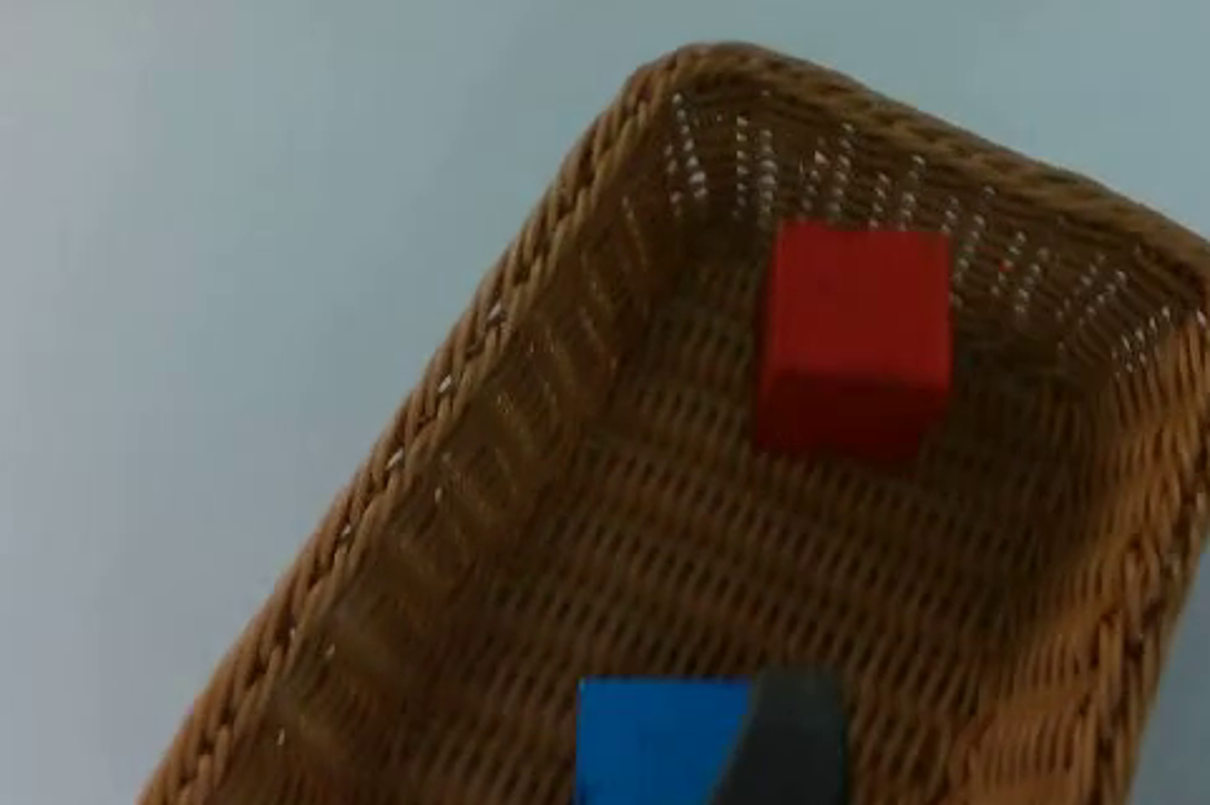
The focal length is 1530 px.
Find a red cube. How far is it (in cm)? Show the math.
Position in the image: (854, 368)
Edges: (847, 453), (867, 230)
Span in the image = sqrt((867 - 847)^2 + (453 - 230)^2) = 224 px
Actual span: about 6.4 cm
Distance from the camera = focal length * actual span / span in the image = 1530 * 6.4 / 224 = 43.7 cm
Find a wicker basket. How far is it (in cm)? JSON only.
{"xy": [564, 514], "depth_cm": 42.9}
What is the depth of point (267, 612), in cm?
35.0
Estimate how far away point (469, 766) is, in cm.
39.2
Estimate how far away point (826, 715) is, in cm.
10.6
